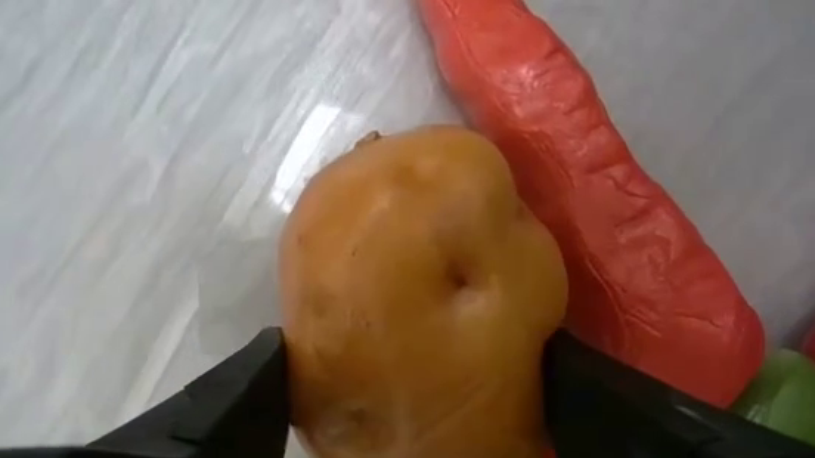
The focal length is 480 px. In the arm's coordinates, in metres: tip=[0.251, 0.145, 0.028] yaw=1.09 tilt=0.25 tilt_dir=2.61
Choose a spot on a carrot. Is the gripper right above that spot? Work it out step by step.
Carrot: at (603, 222)
Spot straight below the gripper: (415, 354)
Gap right in the image ≈ 0.046 m
Gap up in the image ≈ 0.030 m
Image right, in the arm's axes = (cos(yaw), sin(yaw)) = (cos(1.09), sin(1.09)) = (0.462, 0.887)
Image up, in the arm's axes = (-sin(yaw), cos(yaw)) = (-0.887, 0.462)
Move = gap right · image right + gap up · image up = 0.046 · (0.462, 0.887) + 0.030 · (-0.887, 0.462) = (-0.005, 0.055) m
New position = tip + move = (0.251, 0.145) + (-0.005, 0.055) = (0.246, 0.200) m
Distance to move = √((-0.005)² + 0.055²) = 0.055 m
Lined up (within 0.02 m)? 0.055 ≥ 0.02, so no
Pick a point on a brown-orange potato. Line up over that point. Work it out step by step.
Brown-orange potato: at (409, 309)
Spot straight below the gripper: (415, 354)
Gap right in the image ≈ -0.003 m
Gap up in the image ≈ 0.014 m
Image right, in the arm's axes = (cos(yaw), sin(yaw)) = (cos(1.09), sin(1.09)) = (0.462, 0.887)
Image up, in the arm's axes = (-sin(yaw), cos(yaw)) = (-0.887, 0.462)
Move = gap right · image right + gap up · image up = -0.003 · (0.462, 0.887) + 0.014 · (-0.887, 0.462) = (-0.014, 0.004) m
New position = tip + move = (0.251, 0.145) + (-0.014, 0.004) = (0.237, 0.149) m
Distance to move = √((-0.014)² + 0.004²) = 0.015 m
Lined up before moving (within 0.02 m)? 0.015 < 0.02, so yes
